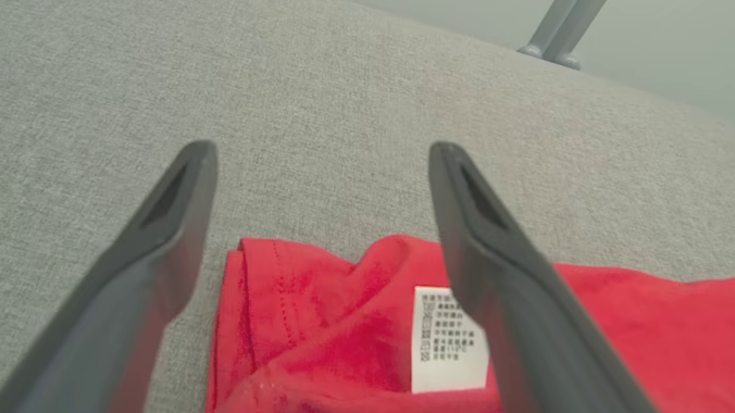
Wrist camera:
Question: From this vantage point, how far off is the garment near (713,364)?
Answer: 253 millimetres

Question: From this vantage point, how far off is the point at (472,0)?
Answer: 736 millimetres

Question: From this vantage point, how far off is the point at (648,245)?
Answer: 310 millimetres

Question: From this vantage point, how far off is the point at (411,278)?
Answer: 200 millimetres

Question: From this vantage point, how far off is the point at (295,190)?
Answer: 251 millimetres

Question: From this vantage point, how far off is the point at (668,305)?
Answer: 268 millimetres

